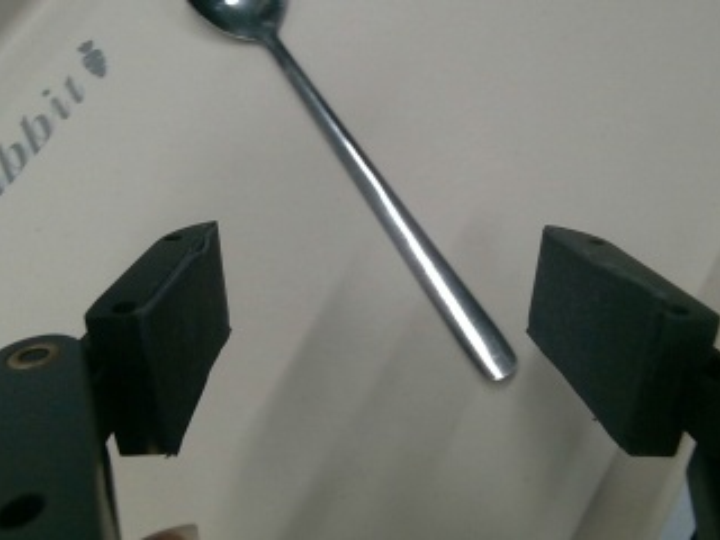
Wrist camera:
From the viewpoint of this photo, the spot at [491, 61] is 15 centimeters away.
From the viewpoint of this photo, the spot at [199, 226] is 10 centimeters away.
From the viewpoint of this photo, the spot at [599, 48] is 15 centimeters away.
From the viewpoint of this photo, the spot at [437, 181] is 14 centimeters away.
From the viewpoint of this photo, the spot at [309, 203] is 15 centimeters away.
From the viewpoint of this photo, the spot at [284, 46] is 17 centimeters away.
